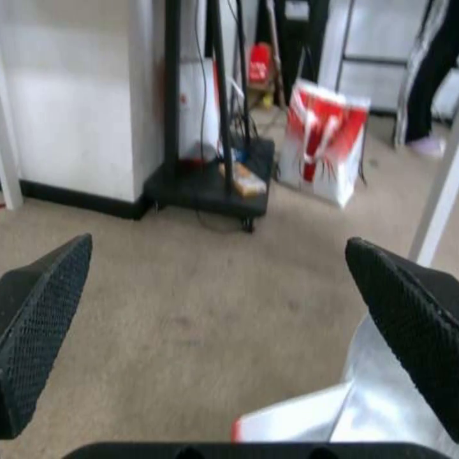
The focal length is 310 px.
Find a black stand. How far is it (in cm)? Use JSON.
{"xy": [201, 189], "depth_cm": 106.5}
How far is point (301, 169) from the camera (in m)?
1.237
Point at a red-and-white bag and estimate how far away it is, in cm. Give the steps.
Location: (324, 129)
Edge pixels: (285, 136), (361, 151)
Apparent size = sqrt((361 - 285)^2 + (151 - 136)^2) = 77 px
Real size ≈ 28.8 cm
Depth = focal length * real size / apparent size = 310 * 28.8 / 77 = 115.9 cm
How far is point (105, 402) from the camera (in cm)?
54.2
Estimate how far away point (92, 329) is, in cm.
67.8
